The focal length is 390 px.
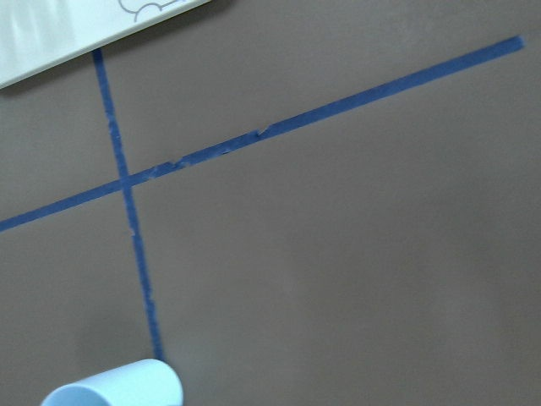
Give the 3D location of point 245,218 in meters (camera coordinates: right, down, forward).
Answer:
(-0.021, 0.014, 0.315)

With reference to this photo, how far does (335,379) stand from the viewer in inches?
11.39

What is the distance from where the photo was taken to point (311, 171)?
0.302 metres

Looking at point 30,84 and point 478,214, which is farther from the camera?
point 30,84

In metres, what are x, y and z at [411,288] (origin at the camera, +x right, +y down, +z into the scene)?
(0.099, 0.062, 0.278)

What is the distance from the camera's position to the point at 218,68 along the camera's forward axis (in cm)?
32.8

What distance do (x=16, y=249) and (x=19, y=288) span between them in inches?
1.51

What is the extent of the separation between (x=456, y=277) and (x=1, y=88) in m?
0.445

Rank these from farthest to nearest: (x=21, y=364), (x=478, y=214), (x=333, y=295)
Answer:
(x=21, y=364), (x=333, y=295), (x=478, y=214)

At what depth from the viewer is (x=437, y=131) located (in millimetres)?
278

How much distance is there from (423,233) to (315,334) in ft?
0.356

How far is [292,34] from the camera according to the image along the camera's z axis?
1.023ft

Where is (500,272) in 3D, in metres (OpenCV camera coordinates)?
(0.154, 0.048, 0.263)

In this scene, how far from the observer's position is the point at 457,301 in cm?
26.9

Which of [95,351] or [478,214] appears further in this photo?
[95,351]

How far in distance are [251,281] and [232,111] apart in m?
0.139

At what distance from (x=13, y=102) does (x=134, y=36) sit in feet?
0.488

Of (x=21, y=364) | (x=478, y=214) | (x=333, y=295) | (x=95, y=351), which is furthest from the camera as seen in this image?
(x=21, y=364)

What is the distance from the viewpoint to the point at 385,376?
0.918 feet

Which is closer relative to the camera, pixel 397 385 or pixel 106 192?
pixel 397 385

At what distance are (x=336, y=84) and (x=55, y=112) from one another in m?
0.268

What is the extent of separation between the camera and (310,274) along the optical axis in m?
0.298

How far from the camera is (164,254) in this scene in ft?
1.095
